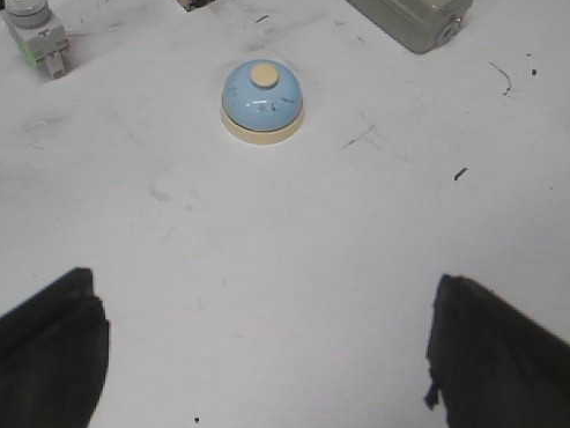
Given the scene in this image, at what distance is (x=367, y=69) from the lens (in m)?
0.462

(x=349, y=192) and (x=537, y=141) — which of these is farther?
(x=537, y=141)

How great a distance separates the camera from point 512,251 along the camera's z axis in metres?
0.392

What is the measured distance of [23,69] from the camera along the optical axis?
0.435 metres

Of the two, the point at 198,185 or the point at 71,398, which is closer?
the point at 71,398

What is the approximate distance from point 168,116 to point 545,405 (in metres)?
0.380

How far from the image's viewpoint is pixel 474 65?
0.474m

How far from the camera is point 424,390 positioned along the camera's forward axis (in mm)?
342

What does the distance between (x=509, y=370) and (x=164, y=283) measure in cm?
29.6

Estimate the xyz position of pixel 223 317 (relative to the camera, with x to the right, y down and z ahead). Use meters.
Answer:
(-0.038, 0.064, 0.354)

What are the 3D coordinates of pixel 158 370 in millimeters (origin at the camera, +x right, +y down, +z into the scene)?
(-73, 91, 336)

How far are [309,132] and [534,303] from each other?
7.62 inches

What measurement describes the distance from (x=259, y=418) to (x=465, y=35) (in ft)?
1.178

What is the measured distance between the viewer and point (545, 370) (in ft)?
0.262

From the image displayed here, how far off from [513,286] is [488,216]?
52 mm

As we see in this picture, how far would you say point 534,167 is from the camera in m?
0.429

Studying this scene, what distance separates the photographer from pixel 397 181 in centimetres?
41.3

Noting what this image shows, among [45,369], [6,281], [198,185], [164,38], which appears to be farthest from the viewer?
[164,38]

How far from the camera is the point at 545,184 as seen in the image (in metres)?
0.422

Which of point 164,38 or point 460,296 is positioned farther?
point 164,38

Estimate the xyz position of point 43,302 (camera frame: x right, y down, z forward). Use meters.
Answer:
(-0.039, 0.014, 0.092)

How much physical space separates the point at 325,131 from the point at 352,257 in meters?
0.105

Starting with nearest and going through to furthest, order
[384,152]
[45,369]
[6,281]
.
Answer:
[45,369] → [6,281] → [384,152]
